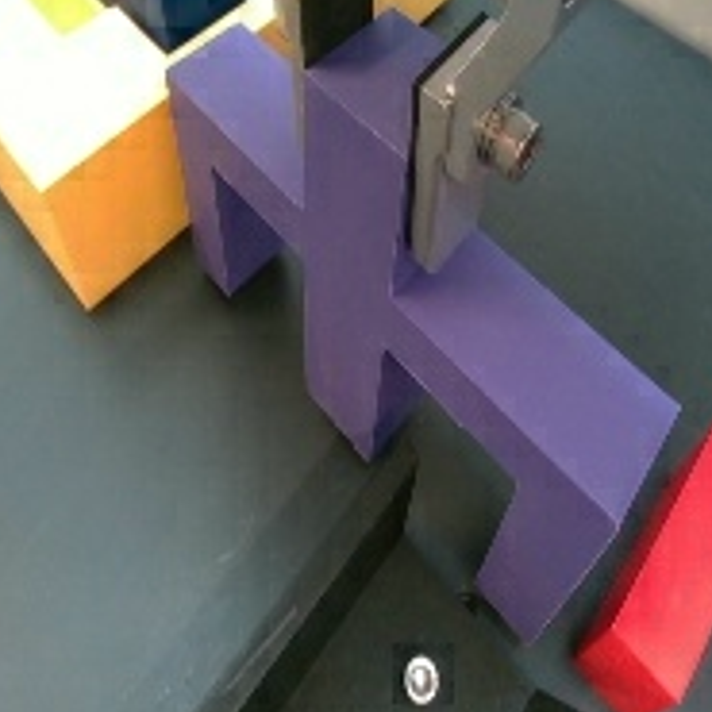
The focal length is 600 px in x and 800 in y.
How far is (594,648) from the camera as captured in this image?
17.4cm

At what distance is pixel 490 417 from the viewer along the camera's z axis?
145 millimetres

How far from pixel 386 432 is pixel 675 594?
0.297 feet

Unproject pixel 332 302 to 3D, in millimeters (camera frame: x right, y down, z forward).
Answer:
(-7, -12, 176)

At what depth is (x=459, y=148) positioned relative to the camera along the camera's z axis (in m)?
0.115

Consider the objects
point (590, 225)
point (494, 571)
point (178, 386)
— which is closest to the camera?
point (494, 571)

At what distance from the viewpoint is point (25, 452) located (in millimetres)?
205

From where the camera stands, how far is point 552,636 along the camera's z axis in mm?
190

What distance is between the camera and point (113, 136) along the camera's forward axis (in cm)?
19.4

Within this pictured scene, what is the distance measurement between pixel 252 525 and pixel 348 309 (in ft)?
0.219

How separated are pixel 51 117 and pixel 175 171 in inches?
1.74

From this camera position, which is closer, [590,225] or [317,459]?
[317,459]

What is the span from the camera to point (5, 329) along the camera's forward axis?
0.738 feet

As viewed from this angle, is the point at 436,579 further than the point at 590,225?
No

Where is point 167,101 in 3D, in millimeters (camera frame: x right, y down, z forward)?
(-66, -67, 205)

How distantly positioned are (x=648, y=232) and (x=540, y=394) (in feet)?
0.506

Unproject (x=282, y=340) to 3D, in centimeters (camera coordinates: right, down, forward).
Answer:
(-2.8, -0.5, 22.9)

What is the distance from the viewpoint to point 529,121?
0.367ft

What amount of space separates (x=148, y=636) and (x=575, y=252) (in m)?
0.197

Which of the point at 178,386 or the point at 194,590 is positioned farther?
the point at 178,386

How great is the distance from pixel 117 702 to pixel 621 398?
151 millimetres

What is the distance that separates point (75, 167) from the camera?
0.188 metres

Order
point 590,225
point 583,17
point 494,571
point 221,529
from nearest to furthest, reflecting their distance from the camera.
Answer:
point 494,571
point 221,529
point 590,225
point 583,17
